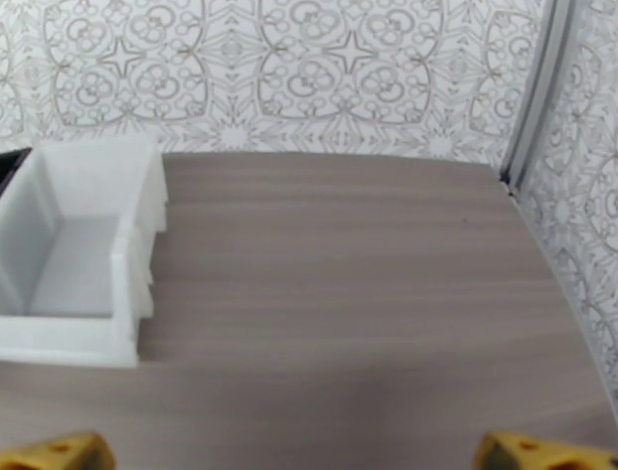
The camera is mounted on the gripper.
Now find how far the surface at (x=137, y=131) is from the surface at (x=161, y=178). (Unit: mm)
165
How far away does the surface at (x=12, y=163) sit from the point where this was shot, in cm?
29
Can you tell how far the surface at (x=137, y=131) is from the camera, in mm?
438
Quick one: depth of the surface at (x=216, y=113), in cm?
44
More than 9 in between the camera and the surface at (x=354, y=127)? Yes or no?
yes
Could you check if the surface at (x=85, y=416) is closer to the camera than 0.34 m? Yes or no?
yes
